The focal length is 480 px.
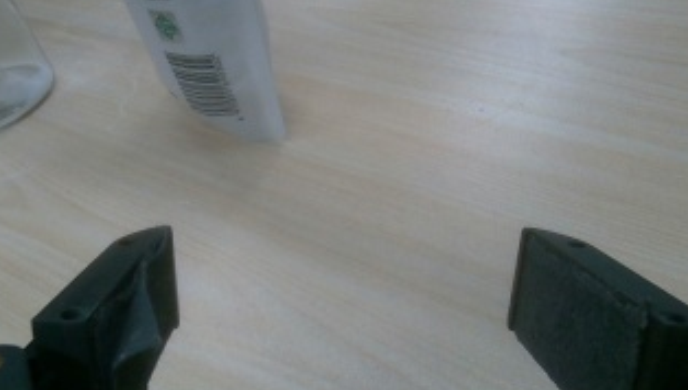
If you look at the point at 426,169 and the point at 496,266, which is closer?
the point at 496,266

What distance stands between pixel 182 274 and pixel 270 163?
0.064m

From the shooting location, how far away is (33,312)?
0.526 feet

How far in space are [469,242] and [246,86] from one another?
104 millimetres

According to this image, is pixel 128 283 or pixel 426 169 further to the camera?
pixel 426 169

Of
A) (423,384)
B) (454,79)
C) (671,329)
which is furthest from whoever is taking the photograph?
(454,79)

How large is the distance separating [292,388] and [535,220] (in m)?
0.105

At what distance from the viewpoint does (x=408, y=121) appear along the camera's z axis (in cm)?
22.0

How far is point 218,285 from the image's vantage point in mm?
165

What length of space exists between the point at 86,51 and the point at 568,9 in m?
0.283

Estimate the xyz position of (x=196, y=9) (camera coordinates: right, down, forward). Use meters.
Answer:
(-0.052, -0.065, 0.166)

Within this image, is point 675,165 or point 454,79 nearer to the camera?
point 675,165

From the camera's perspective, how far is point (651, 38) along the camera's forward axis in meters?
0.254

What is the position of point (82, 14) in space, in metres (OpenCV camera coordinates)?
(-0.183, -0.126, 0.322)

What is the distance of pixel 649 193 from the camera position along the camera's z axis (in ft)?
0.605

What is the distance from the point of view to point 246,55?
181 millimetres

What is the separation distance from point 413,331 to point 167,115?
16.3cm

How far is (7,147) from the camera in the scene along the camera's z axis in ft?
0.745

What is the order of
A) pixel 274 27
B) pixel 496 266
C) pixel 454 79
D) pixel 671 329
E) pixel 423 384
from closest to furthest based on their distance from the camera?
1. pixel 671 329
2. pixel 423 384
3. pixel 496 266
4. pixel 454 79
5. pixel 274 27

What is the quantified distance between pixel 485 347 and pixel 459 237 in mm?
42

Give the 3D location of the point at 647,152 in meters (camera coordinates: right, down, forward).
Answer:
(0.118, -0.016, 0.199)

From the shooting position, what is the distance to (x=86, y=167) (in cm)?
21.3

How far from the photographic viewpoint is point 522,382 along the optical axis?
0.452ft
